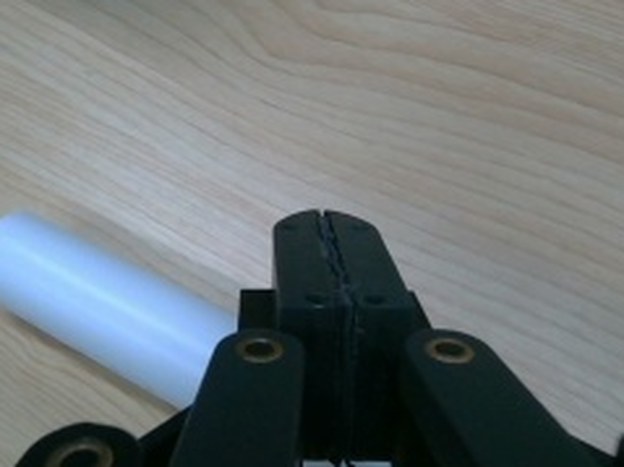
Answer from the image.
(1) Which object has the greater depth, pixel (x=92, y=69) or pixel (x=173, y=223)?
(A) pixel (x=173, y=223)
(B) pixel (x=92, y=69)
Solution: (B)
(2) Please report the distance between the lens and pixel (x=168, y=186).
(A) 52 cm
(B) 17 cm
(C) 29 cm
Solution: (B)
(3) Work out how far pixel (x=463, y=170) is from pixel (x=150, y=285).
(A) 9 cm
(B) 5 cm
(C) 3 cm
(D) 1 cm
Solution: (A)
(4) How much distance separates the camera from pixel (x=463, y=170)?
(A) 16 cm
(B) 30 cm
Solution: (A)
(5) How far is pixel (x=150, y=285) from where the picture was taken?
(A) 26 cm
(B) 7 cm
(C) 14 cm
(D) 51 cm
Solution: (C)
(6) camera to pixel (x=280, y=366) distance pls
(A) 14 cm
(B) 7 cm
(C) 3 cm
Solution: (B)
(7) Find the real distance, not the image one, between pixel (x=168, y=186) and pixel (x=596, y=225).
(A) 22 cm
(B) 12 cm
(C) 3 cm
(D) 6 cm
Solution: (B)
